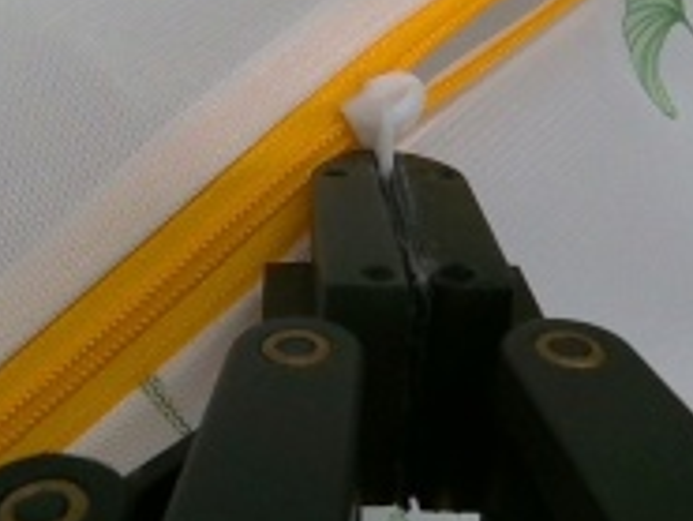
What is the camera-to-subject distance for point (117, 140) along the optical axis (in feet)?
0.362

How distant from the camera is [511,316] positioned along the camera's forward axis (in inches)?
3.29

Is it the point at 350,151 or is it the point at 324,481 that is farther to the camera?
the point at 350,151

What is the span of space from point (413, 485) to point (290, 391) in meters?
0.027

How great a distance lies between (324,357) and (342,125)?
6.3 centimetres

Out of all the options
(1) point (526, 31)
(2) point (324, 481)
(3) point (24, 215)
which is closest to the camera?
(2) point (324, 481)

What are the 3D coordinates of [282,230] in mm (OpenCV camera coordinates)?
(-10, -5, 119)

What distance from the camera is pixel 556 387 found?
0.068 metres

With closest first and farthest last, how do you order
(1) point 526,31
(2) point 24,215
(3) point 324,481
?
(3) point 324,481
(2) point 24,215
(1) point 526,31

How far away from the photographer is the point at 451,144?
0.155 metres

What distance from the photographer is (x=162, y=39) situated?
12.1 cm

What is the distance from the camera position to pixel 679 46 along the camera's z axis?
19.4cm

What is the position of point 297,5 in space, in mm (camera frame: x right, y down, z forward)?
(-9, -45, 139)

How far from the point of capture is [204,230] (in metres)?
0.112

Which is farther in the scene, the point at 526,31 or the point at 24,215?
the point at 526,31

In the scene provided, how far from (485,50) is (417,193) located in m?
0.072

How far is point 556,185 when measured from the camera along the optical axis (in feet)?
0.551

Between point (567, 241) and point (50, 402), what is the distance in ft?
0.354

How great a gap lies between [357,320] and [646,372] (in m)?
0.027

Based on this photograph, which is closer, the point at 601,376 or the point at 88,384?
the point at 601,376

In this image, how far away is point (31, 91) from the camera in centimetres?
10.6

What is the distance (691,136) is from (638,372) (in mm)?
136

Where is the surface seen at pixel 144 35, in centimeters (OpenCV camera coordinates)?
(-3.1, -3.4, 12.0)
